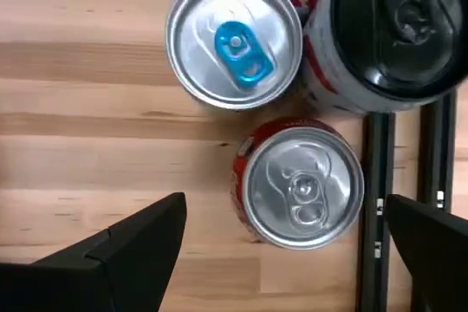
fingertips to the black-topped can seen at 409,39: Right by 1in, up by 2in, forward by 0in.
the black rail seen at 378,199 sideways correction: Right by 3in.
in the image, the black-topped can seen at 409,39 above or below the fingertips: Above.
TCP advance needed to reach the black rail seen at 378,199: 5in.
